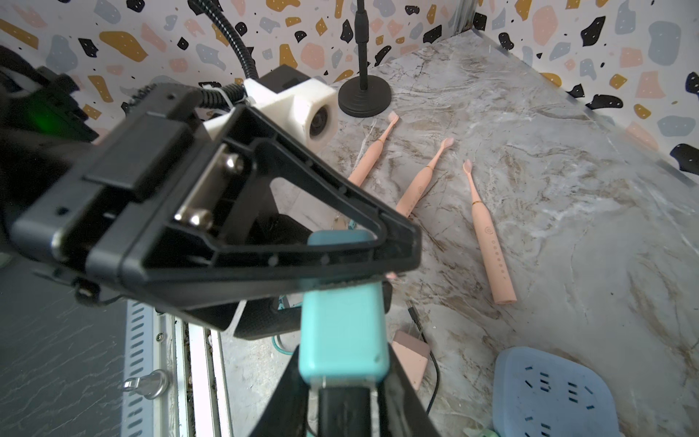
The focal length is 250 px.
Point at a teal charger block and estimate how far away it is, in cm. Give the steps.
Position in the image: (343, 349)
Endpoints: (300, 340), (386, 331)
Apparent size = sqrt((386 - 300)^2 + (340 - 331)^2) = 86 px
Physical size: about 2.4 cm
Distance from the camera = focal length * physical size / apparent size = 250 * 2.4 / 86 = 7.0 cm
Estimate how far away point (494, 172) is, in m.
0.407
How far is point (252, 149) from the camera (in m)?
0.082
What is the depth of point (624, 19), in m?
0.391
